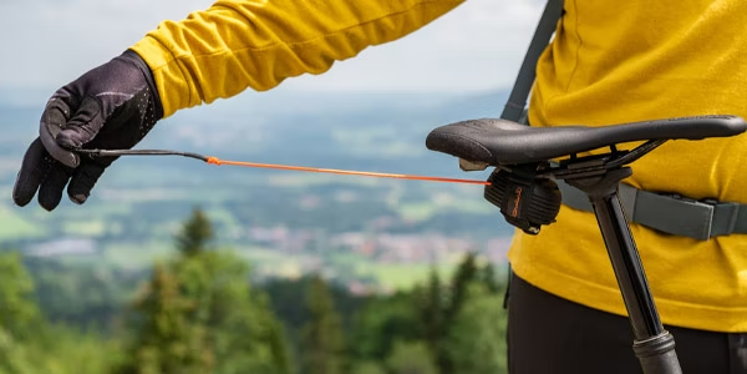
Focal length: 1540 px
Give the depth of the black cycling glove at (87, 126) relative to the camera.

about 51.5 inches

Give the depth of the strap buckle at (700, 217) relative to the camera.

about 53.8 inches

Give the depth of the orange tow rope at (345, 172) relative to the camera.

about 53.2 inches

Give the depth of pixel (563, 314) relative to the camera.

about 58.7 inches

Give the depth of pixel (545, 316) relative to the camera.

about 59.6 inches

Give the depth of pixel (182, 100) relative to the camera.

about 55.2 inches

